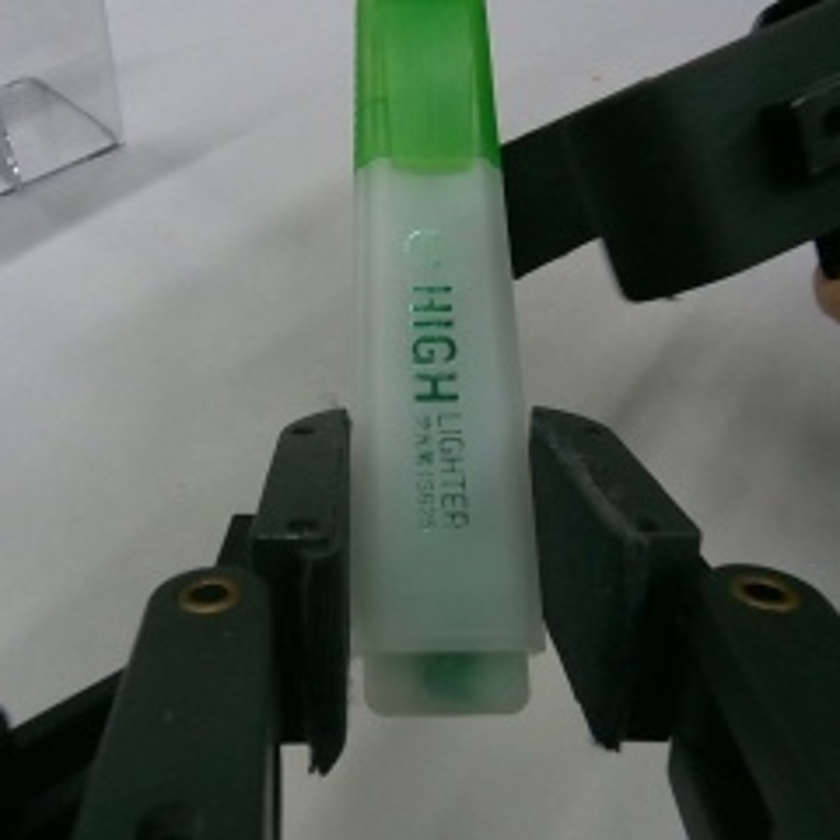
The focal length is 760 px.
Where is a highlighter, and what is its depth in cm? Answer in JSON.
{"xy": [446, 624], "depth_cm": 7.9}
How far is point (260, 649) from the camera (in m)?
0.062
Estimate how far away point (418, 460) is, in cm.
8.5
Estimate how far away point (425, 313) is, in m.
0.092
